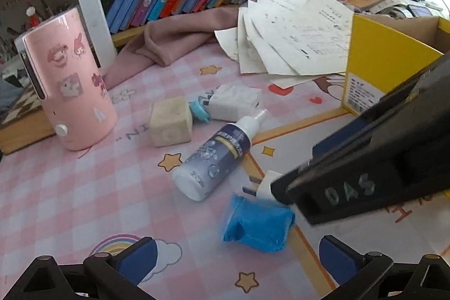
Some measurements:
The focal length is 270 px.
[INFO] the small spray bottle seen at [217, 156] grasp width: 3 cm.
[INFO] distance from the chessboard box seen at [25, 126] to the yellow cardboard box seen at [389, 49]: 47 cm.
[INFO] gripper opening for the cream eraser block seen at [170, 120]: 5 cm.
